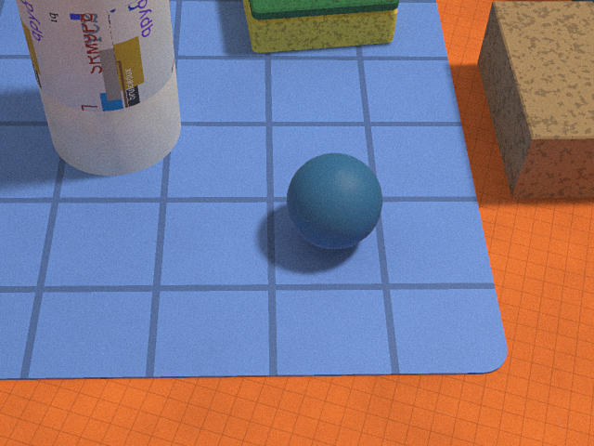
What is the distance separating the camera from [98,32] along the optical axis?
1.111ft

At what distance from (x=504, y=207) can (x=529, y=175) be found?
0.019 m

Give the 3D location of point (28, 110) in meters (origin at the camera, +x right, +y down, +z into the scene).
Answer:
(-0.128, -0.054, 0.426)

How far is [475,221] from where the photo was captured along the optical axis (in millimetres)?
392

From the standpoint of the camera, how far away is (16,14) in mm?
469

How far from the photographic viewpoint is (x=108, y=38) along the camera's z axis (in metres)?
0.342

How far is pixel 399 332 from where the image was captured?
35.5 centimetres

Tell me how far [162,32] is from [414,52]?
15.2 centimetres

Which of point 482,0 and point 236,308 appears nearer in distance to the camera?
point 236,308

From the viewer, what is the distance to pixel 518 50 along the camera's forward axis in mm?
406

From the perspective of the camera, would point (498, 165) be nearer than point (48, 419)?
No

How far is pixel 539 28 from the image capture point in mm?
416

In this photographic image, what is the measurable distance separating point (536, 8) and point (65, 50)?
22.1 cm

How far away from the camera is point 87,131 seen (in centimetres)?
38.0

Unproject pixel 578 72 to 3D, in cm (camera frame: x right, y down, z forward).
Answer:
(12.5, -6.7, 39.8)

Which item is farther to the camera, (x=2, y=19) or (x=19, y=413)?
(x=2, y=19)

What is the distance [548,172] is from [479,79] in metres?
0.082
